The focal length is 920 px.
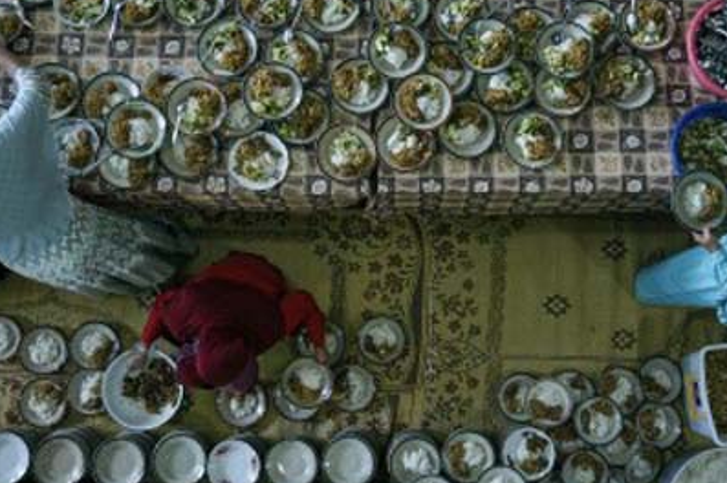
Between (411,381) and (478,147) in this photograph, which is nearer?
(478,147)

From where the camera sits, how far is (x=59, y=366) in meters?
4.20

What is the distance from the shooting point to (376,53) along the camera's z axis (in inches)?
143

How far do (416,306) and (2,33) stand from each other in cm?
211

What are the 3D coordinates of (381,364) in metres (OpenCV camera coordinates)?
(0.09, 0.57, 4.23)

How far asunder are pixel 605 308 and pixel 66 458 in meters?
2.47

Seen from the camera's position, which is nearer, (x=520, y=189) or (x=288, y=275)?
(x=520, y=189)

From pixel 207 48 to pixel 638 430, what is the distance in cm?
245

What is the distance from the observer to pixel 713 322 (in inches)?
167

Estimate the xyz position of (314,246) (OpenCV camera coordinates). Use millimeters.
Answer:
(-234, 21, 4407)

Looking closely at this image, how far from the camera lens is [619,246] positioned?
4345mm

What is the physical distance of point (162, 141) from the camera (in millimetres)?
3578

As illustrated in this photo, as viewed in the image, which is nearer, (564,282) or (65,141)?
(65,141)

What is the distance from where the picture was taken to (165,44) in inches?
146

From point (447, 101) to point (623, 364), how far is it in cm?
155

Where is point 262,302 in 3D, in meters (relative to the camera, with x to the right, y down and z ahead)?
(-0.39, 0.24, 3.56)

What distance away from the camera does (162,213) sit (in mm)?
4228

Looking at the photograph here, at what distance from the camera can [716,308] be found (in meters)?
3.85

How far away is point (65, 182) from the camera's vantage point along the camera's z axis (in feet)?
11.1

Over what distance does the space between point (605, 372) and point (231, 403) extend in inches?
66.2

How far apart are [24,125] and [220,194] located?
31.1 inches
